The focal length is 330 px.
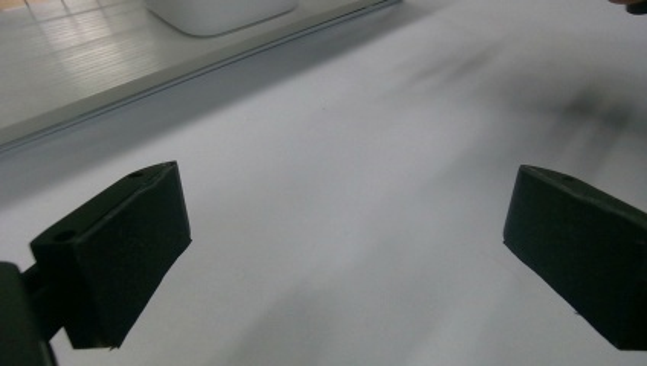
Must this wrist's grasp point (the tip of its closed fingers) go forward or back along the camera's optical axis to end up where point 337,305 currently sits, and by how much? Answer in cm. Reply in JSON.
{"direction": "forward", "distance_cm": 3.3}

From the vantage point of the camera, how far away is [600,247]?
69 mm

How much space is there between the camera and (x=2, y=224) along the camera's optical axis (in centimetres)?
15.9

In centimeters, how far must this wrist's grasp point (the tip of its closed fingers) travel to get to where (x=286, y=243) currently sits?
6.5

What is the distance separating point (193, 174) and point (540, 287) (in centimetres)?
18.7

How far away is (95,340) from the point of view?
2.43 inches

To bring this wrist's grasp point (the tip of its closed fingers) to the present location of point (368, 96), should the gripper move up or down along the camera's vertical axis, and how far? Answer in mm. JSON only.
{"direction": "up", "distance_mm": 66}

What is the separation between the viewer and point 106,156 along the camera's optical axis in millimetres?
192

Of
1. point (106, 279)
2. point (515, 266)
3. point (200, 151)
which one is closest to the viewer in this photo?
point (106, 279)

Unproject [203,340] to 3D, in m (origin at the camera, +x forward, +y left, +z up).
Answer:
(0.132, 0.048, -0.063)

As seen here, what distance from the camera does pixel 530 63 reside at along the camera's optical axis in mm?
297

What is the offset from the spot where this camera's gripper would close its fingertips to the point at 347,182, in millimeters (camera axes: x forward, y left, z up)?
(79, -4, 3)

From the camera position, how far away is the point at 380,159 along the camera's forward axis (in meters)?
0.204

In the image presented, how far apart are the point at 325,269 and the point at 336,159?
0.073 m

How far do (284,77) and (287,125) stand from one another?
0.190 feet

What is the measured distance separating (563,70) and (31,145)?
1.326 feet

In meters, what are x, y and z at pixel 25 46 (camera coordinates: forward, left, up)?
(0.238, 0.216, 0.099)

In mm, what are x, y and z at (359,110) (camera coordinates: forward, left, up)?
(235, -25, 52)

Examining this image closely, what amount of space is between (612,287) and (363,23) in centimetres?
31.4

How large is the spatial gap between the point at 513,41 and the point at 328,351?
334mm

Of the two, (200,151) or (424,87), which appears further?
(424,87)

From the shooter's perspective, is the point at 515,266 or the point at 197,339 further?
the point at 515,266

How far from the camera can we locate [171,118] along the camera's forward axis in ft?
0.713

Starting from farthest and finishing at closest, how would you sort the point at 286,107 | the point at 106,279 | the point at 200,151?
the point at 286,107, the point at 200,151, the point at 106,279

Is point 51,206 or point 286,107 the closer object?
point 51,206

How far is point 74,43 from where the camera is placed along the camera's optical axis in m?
0.245

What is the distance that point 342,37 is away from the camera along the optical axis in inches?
11.97
